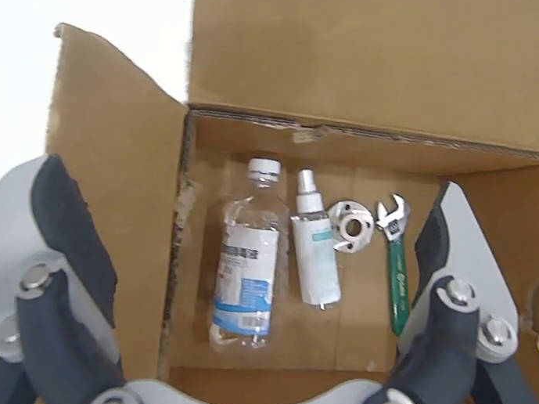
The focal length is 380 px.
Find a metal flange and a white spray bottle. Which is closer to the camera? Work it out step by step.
Metal flange: at (350, 226), depth ≈ 40.9 cm
White spray bottle: at (314, 254), depth ≈ 36.8 cm
Depths: 36.8 < 40.9
Closer to the camera: white spray bottle
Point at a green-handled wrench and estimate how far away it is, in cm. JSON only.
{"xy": [396, 268], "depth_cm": 40.9}
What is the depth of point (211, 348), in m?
0.375
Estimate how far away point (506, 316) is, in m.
0.082
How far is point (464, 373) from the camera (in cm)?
6.7
